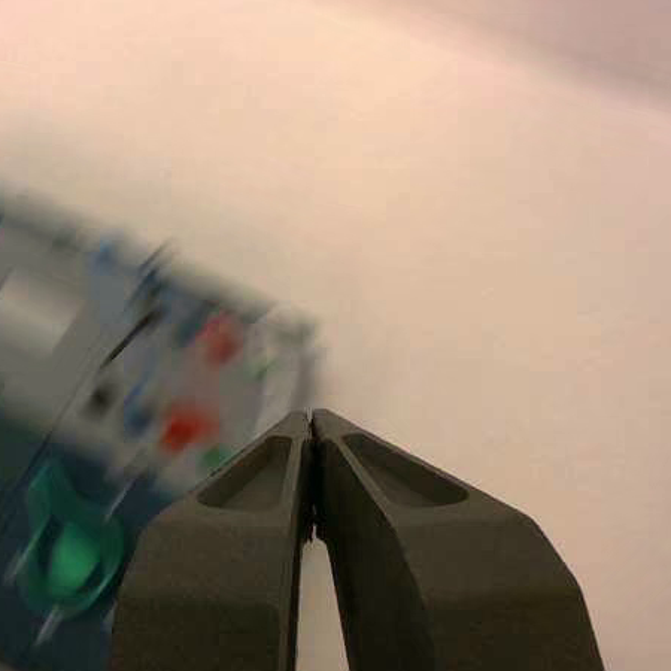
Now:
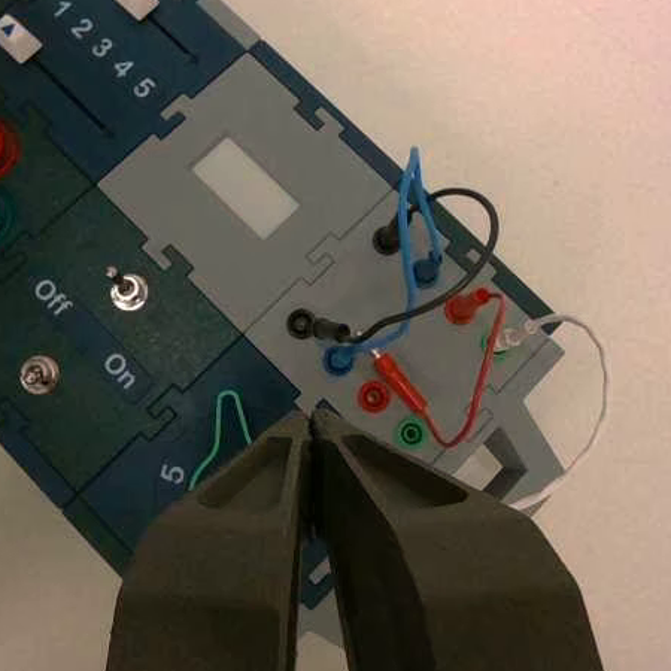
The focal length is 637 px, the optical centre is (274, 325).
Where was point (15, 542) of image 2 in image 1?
out of view
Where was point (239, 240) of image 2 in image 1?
[32, 358]
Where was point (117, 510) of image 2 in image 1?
out of view
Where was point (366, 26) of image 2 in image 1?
[125, 172]
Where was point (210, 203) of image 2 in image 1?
[3, 337]
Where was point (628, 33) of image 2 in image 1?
[328, 114]
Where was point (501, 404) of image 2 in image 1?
[278, 413]
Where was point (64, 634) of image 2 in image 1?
out of view
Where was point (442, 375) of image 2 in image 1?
[223, 406]
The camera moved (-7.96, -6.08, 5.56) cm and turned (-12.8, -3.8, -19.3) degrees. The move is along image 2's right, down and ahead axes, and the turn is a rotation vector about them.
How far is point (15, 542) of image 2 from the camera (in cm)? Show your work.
Match in image 1: out of view, so can't triangulate
Depth by eye ≈ 34.2 cm
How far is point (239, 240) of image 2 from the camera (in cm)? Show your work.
Match in image 1: (32, 358)
Lens distortion: small
With the camera's turn undone = (32, 358) rotated by (12.8, 3.8, 19.3) degrees = (99, 142)
Parallax in x = 99 - 239 = -140 px
Pixels from centre = 99 - 274 = -175 px
Depth = (focal length × move right - pixels from centre × move ahead) / parallax = (637 × (-7.96) - (-175) × 5.56) / (-140) = (-5070.52 - (-973)) / (-140) = -4097.52 / (-140) = 29.3 cm
